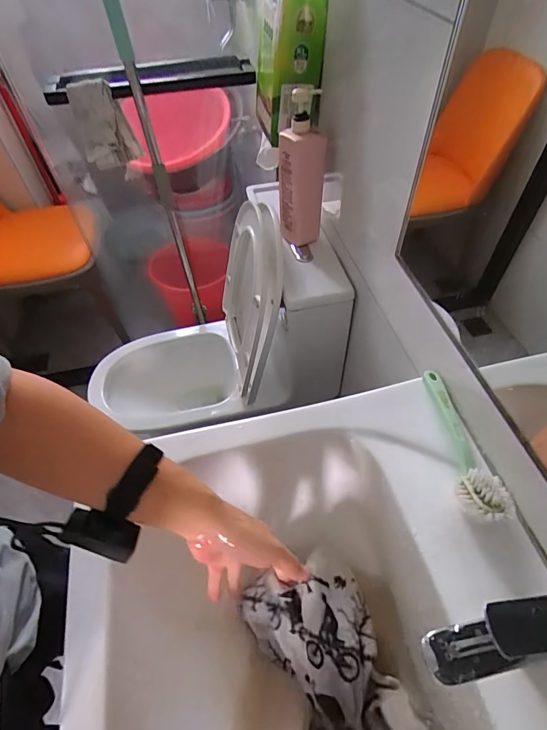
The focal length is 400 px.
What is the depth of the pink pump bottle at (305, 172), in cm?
83.8
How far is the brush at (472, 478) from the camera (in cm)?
48.5
